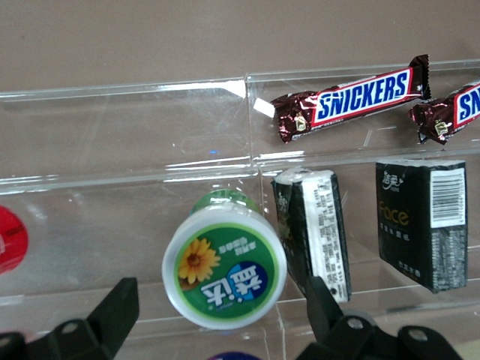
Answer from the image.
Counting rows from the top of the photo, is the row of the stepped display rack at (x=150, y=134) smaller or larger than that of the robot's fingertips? Smaller.
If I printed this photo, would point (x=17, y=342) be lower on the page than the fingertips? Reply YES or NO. YES.
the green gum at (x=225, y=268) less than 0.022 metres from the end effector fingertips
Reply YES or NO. NO.
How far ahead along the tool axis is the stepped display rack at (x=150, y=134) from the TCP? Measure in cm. 13.7 centimetres.
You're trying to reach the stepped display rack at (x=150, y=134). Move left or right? Left.
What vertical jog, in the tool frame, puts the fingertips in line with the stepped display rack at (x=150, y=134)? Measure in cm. 8.1 centimetres up.
